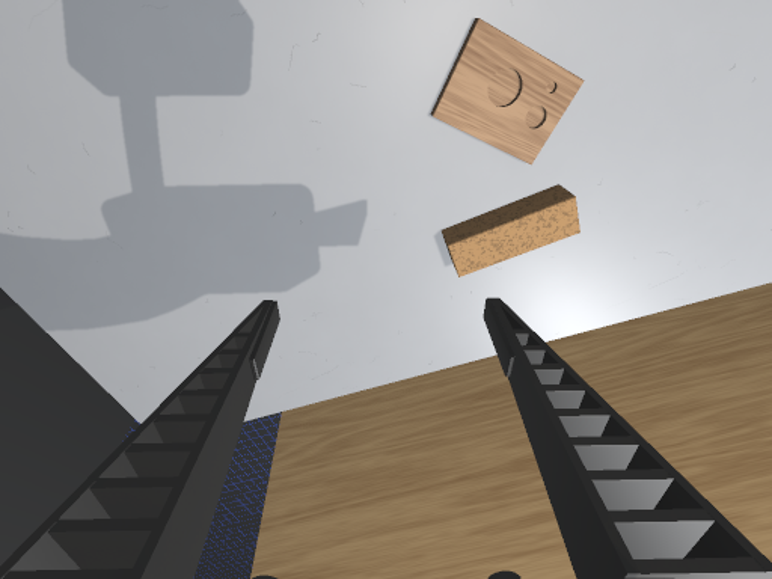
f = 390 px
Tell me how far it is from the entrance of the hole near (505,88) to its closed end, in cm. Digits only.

0.5

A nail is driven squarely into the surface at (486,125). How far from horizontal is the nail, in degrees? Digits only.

90

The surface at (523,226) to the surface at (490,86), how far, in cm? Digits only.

10.3

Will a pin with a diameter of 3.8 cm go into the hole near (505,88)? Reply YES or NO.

NO

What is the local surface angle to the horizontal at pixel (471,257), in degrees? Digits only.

0

